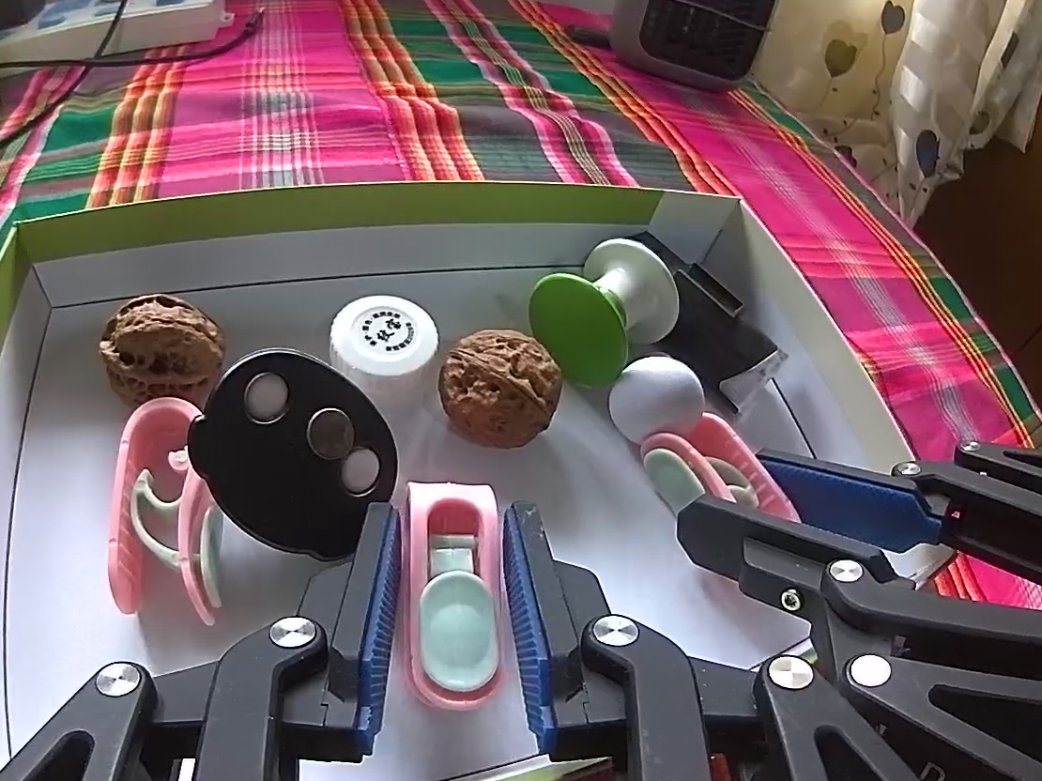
[request] In photo terms, if a rope tied to the power strip is pulled leftwards, does the power strip move toward the centre or away from the centre?
[reply] away from the centre
[request] If you packed items into a bag while scanning the picture left to right, would the power strip go in after the white cap seen at (384,339)?
[reply] no
[request] Cropping slivers off the image's lower edge, which object is lost sooner, the white cap seen at (384,339) or the power strip?
[reply] the white cap
[request] For an observer way out past the power strip and the white cap seen at (384,339), facing the camera, which would be the background object, the power strip or the white cap seen at (384,339)?
[reply] the white cap
[request] Which side of the photo, bottom or top, should a crop start from so that the white cap seen at (384,339) disappears before the power strip?
[reply] bottom
